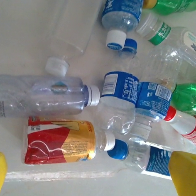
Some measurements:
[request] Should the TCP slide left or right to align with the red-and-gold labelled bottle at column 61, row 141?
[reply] left
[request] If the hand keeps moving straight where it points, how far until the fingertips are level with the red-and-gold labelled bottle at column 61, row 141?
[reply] 9 cm
